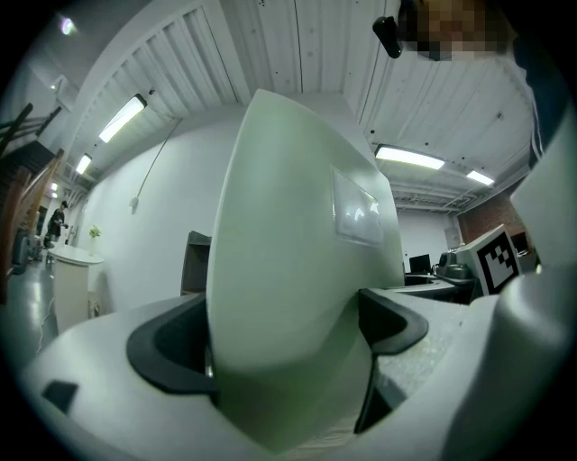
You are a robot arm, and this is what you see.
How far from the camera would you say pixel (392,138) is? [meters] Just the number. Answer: 1.570
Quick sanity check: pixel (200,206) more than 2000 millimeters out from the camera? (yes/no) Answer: No.
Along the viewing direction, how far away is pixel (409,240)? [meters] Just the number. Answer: 3.281
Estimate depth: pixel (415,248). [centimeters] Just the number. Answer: 319.2
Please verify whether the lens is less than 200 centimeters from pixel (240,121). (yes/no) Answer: Yes.
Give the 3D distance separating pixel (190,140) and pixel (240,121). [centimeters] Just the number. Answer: 55.2
